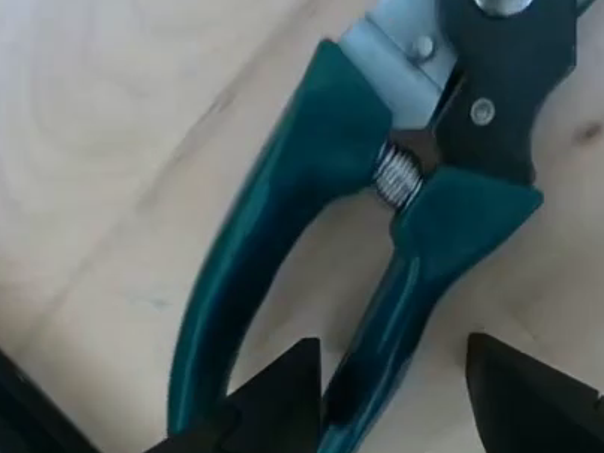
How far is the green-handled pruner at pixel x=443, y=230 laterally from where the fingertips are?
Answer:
0.8 cm right
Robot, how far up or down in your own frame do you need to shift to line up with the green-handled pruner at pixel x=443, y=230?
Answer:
3.1 cm up
